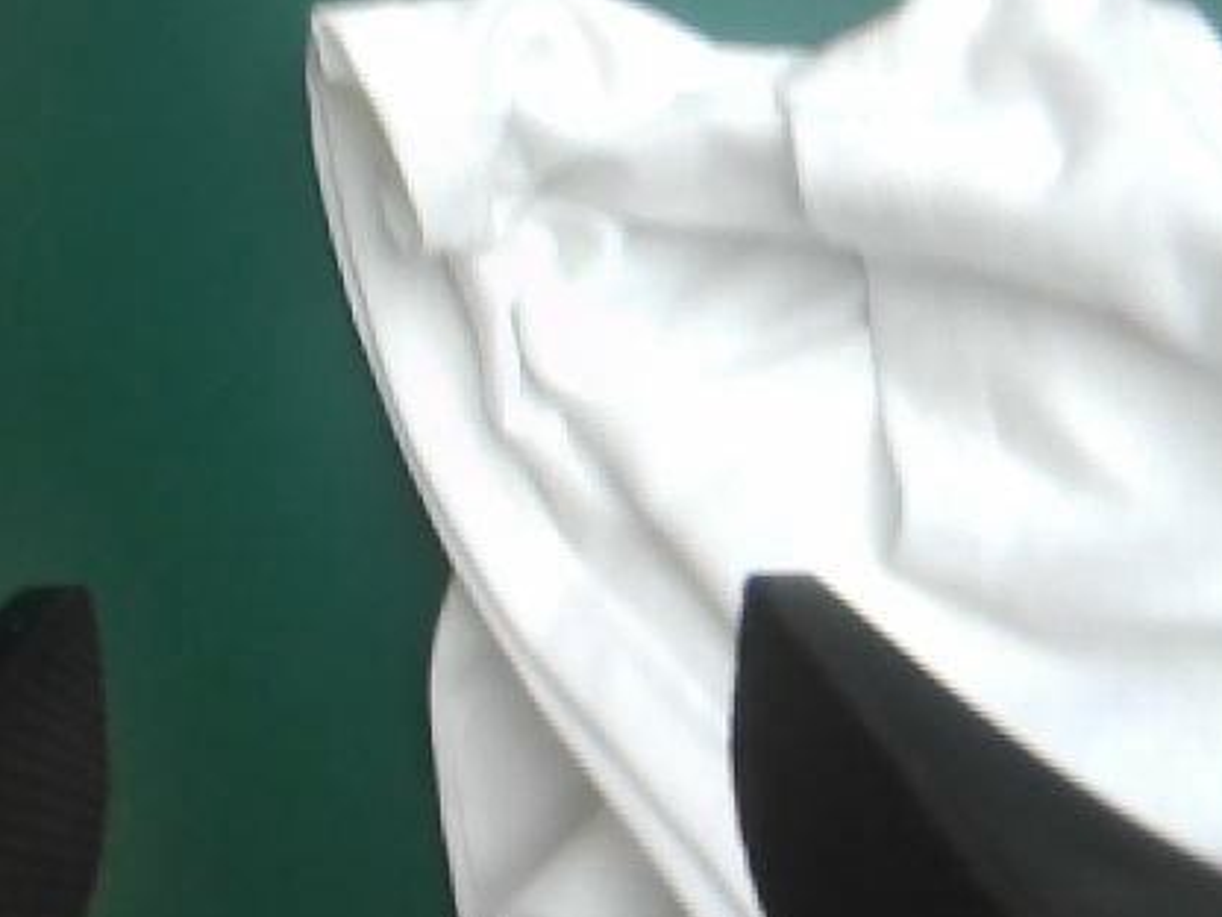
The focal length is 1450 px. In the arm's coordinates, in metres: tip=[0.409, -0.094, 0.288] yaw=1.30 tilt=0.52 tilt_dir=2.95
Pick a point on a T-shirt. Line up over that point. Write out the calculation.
T-shirt: pixel (888, 345)
Spot straight below the gripper: (458, 584)
Error right in the image ≈ 0.095 m
Error up in the image ≈ 0.050 m
Image right, in the arm's axes = (cos(yaw), sin(yaw)) = (cos(1.30), sin(1.30)) = (0.267, 0.964)
Image up, in the arm's axes = (-sin(yaw), cos(yaw)) = (-0.964, 0.267)
Move = error right × image right + error up × image up = 0.095 × (0.267, 0.964) + 0.050 × (-0.964, 0.267) = (-0.023, 0.105) m
New position = tip + move = (0.409, -0.094) + (-0.023, 0.105) = (0.386, 0.011) m
Length of the move = √((-0.023)² + 0.105²) = 0.107 m
Lined up to begin with (within 0.02 m)? 0.107 ≥ 0.02, so no
